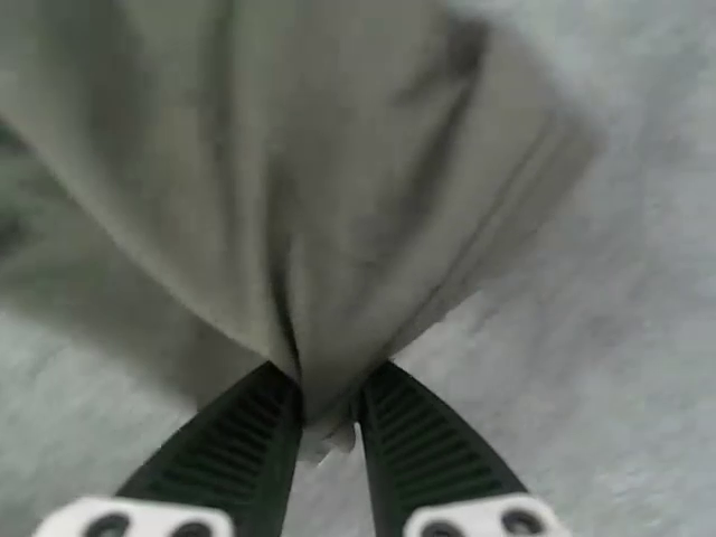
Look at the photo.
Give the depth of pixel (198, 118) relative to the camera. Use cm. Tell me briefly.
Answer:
Looking through the camera, pixel (198, 118) is about 15.8cm away.
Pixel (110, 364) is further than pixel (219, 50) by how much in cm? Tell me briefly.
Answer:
The camera's distance to pixel (110, 364) is greater than its distance to pixel (219, 50) by 3.3cm.
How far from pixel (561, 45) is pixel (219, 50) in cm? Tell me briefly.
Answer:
As the crow flies, pixel (219, 50) to pixel (561, 45) is 11.2cm.
